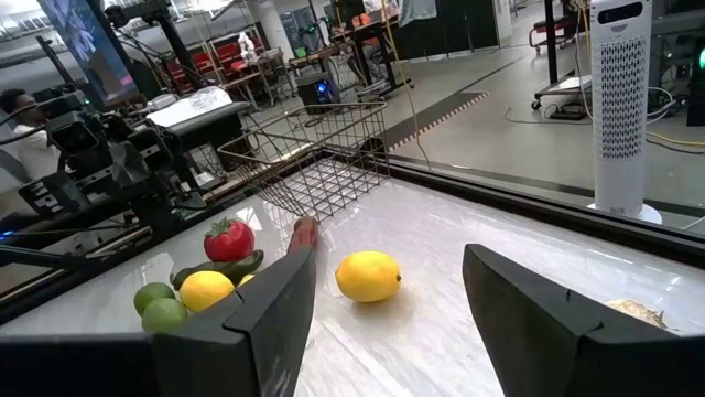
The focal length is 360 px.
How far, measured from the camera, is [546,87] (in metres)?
2.973

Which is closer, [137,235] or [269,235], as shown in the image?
[269,235]

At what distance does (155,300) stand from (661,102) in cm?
290.3

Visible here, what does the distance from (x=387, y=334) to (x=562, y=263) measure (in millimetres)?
178

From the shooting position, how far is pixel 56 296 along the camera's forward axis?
2.061 feet

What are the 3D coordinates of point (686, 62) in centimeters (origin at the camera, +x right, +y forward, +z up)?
(196.4, 212.6, 82.7)

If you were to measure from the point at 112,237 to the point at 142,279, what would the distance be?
0.261 m

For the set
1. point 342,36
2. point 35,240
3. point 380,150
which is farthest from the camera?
point 342,36

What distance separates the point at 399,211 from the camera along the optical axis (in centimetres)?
51.8

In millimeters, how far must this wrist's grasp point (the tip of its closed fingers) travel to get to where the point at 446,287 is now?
269

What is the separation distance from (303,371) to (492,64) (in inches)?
188.53

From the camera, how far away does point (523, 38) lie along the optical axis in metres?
4.871

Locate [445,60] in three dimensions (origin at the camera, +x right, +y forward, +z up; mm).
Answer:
(1301, 5327, 2094)

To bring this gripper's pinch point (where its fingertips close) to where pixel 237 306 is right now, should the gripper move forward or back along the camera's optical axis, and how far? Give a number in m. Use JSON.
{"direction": "back", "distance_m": 0.041}

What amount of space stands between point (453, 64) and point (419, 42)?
643mm

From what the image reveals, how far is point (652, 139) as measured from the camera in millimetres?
1970

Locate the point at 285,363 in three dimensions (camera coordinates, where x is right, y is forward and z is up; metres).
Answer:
(-0.016, 0.078, -0.035)

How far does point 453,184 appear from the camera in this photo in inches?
20.11

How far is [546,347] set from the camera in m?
0.067

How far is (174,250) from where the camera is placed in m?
0.643

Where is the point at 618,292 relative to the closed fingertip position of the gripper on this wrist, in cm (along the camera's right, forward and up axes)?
(20.2, 18.0, -5.7)

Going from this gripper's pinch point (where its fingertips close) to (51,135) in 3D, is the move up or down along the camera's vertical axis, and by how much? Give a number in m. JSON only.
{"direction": "up", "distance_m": 0.106}

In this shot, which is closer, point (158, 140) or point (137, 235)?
point (158, 140)

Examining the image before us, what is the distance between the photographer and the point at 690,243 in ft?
0.969

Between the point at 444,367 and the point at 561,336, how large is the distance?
24.5 centimetres

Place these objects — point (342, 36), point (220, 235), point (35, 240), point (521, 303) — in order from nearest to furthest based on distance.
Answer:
1. point (521, 303)
2. point (220, 235)
3. point (35, 240)
4. point (342, 36)

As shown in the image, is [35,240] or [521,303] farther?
[35,240]
